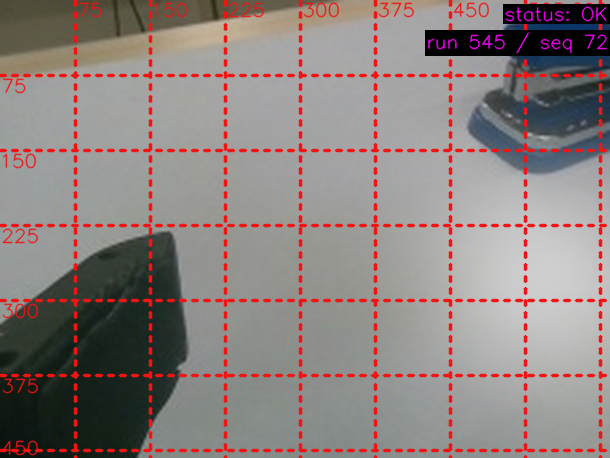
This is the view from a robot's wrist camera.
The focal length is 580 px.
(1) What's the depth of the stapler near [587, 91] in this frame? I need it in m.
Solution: 0.263
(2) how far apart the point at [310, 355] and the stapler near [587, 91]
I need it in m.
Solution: 0.186
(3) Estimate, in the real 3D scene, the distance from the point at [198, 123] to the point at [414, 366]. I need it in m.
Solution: 0.185
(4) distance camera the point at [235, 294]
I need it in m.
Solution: 0.218
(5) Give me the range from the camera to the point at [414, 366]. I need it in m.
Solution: 0.186
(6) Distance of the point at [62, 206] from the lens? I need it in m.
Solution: 0.268
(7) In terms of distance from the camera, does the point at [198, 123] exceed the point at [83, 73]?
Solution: no
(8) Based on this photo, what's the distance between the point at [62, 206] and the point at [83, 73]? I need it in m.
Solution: 0.134
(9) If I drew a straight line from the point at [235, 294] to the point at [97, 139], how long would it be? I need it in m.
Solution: 0.139
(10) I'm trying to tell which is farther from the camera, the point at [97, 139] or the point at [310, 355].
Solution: point at [97, 139]
